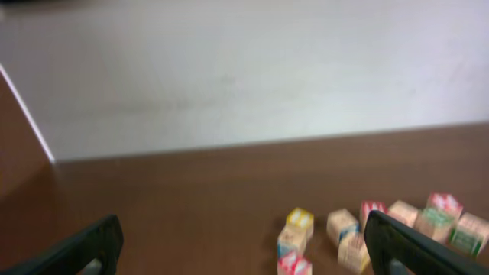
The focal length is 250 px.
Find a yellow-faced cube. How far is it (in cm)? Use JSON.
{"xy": [299, 218], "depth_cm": 36.1}
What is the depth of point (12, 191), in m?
0.573
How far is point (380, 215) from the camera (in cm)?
8.7
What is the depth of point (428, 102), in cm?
62.1
